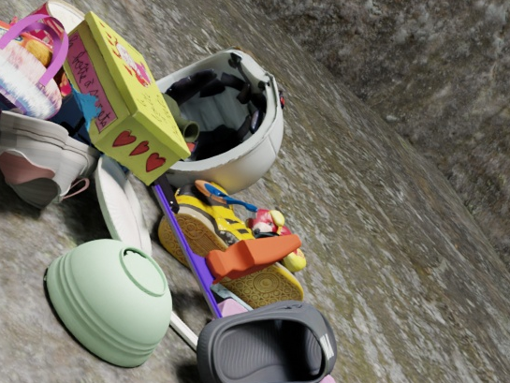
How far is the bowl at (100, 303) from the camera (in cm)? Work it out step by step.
Edges: (113, 239), (113, 365)
Real size across the line of sight: about 13.6 cm
Size in the image = 365 - 239 = 126 px
Focal length: about 860 px
Depth = focal length * real size / size in the image = 860 * 13.6 / 126 = 92.8 cm
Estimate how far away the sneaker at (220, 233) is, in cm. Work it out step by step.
Edges: (189, 184), (298, 300)
Real size across the line of sight: about 23.0 cm
Size in the image = sqrt((298 - 189)^2 + (300 - 184)^2) = 159 px
Depth = focal length * real size / size in the image = 860 * 23.0 / 159 = 124.4 cm
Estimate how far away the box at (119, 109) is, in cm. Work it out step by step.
Edges: (80, 23), (155, 179)
Real size across the line of sight: about 22.9 cm
Size in the image = sqrt((155 - 80)^2 + (179 - 23)^2) = 173 px
Depth = focal length * real size / size in the image = 860 * 22.9 / 173 = 113.8 cm
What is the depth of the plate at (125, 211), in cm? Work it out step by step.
Edges: (103, 156), (134, 247)
Real size across the line of sight: about 12.1 cm
Size in the image = sqrt((134 - 103)^2 + (247 - 156)^2) = 96 px
Depth = focal length * real size / size in the image = 860 * 12.1 / 96 = 108.4 cm
